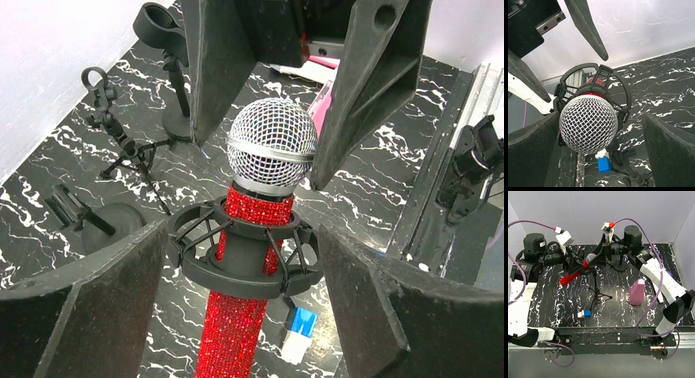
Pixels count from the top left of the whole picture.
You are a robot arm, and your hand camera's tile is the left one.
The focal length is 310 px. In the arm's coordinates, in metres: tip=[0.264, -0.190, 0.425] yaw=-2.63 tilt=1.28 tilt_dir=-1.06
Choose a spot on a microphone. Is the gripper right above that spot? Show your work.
Microphone: at (260, 206)
Where the gripper would land: (242, 243)
Gap right in the image ≈ 0.010 m
Gap up in the image ≈ 0.017 m
Image right, in the arm's axes = (cos(yaw), sin(yaw)) = (cos(-2.63), sin(-2.63)) = (-0.872, -0.490)
Image up, in the arm's axes = (-sin(yaw), cos(yaw)) = (0.490, -0.872)
Move = gap right × image right + gap up × image up = 0.010 × (-0.872, -0.490) + 0.017 × (0.490, -0.872) = (0.000, -0.020) m
New position = tip + move = (0.264, -0.190) + (0.000, -0.020) = (0.264, -0.210) m
Distance to move = √(0.000² + (-0.020)²) = 0.02000 m
Lined up (within 0.02 m)? 0.02000 ≥ 0.02, so no
